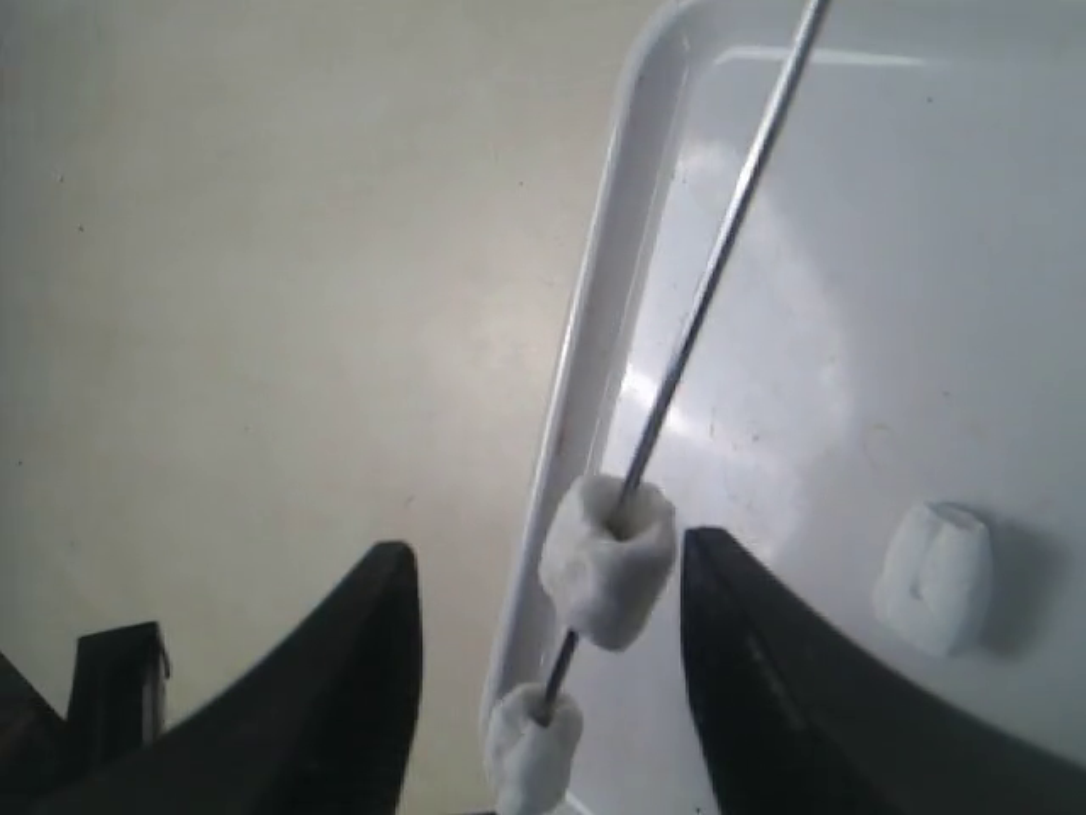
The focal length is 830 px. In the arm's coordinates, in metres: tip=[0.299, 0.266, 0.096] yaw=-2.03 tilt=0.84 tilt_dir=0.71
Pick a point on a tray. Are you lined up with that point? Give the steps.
Tray: at (888, 360)
Going straight down, the gripper lands at: (873, 502)
Gap right in the image ~ 0.001 m
Gap up in the image ~ 0.034 m
Image right, in the arm's axes = (cos(yaw), sin(yaw)) = (cos(-2.03), sin(-2.03)) = (-0.443, -0.896)
Image up, in the arm's axes = (-sin(yaw), cos(yaw)) = (0.896, -0.443)
Move = gap right * image right + gap up * image up = 0.001 * (-0.443, -0.896) + 0.034 * (0.896, -0.443) = (0.030, -0.016) m
Target = tip + move = (0.299, 0.266) + (0.030, -0.016) = (0.329, 0.250) m
Length of the move = sqrt(0.030**2 + (-0.016)**2) = 0.034 m
Lined up (within 0.02 m)? 0.034 >= 0.02, so no
